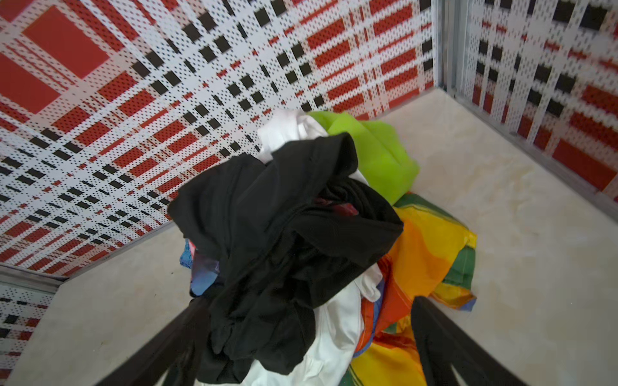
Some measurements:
Which direction, right or left, would a robot push the lime-green fabric seen at (389, 169) to get it to the cloth seen at (290, 251)? Return JSON. -> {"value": "left"}
So to get the lime-green fabric seen at (389, 169) to the cloth seen at (290, 251), are we moving it closer to the camera or farther from the camera? Return JSON. -> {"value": "closer"}
To get the lime-green fabric seen at (389, 169) onto the cloth seen at (290, 251), is the required image direction down or up? Return JSON. -> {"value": "down"}
